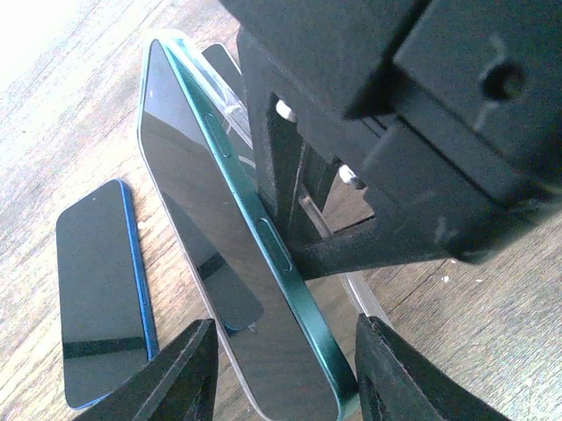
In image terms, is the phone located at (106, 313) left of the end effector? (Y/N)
Y
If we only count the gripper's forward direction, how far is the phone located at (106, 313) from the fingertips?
about 10 centimetres
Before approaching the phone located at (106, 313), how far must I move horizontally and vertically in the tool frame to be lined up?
12 centimetres to the left, 8 centimetres down
